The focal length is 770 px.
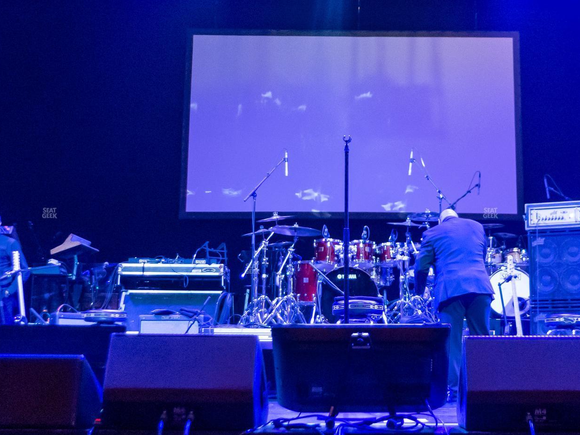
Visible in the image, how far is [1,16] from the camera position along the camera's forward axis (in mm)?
9631

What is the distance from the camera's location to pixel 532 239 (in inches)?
282

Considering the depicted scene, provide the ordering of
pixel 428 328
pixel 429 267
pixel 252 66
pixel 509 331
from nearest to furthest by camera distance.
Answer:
pixel 428 328 → pixel 429 267 → pixel 509 331 → pixel 252 66

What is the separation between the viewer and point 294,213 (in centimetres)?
887

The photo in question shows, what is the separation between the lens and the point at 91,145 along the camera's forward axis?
9300 mm

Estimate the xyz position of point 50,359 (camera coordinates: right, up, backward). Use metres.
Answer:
(-0.76, -0.45, -2.53)

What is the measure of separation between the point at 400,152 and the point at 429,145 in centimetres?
36

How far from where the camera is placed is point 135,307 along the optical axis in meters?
7.84

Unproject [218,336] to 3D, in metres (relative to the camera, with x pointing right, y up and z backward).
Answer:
(-0.23, -0.39, -2.56)

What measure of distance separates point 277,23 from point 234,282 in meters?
3.13

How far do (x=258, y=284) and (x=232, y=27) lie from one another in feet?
10.8

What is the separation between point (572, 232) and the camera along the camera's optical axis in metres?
6.92

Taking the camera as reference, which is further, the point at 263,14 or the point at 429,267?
the point at 263,14

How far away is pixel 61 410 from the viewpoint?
253 centimetres

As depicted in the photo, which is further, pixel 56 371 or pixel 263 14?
pixel 263 14

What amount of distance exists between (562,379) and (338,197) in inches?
255

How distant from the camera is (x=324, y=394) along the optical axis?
8.59 feet

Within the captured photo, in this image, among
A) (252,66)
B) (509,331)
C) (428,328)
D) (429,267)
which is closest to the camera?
(428,328)

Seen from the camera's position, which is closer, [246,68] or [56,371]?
[56,371]

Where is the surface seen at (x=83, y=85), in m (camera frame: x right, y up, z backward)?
(-2.43, 1.55, -9.45)

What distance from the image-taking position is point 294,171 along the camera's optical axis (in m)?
8.99

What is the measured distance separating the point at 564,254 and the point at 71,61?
6126 mm

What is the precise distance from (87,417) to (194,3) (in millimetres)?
7627
